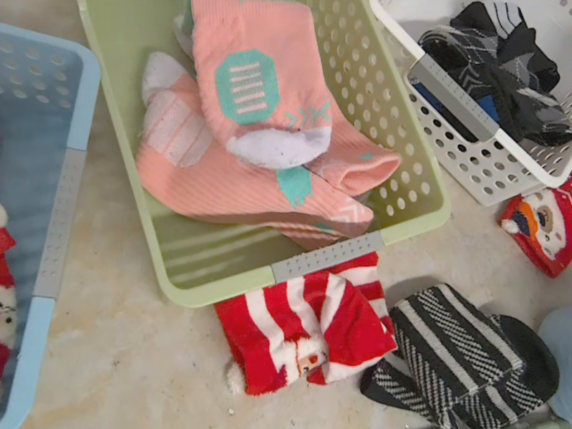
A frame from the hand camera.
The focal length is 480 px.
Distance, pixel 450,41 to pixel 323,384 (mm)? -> 289 mm.
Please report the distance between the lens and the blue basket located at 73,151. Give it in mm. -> 265 mm.
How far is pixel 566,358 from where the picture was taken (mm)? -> 399 mm.
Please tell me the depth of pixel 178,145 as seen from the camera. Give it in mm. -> 346 mm.
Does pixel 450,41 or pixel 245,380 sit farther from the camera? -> Pixel 450,41.
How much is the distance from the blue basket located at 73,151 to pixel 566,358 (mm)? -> 392 mm.
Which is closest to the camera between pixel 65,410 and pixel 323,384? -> Pixel 65,410.
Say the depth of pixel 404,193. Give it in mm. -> 375 mm.
